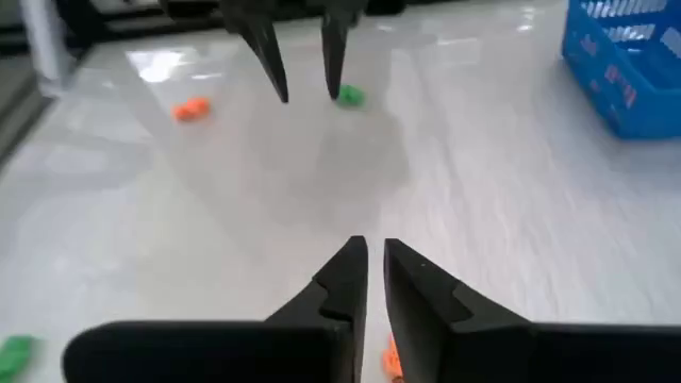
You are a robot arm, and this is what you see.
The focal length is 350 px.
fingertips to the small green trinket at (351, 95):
26.5 centimeters.
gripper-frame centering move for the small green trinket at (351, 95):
Left 0.1 centimeters, then up 2.5 centimeters.
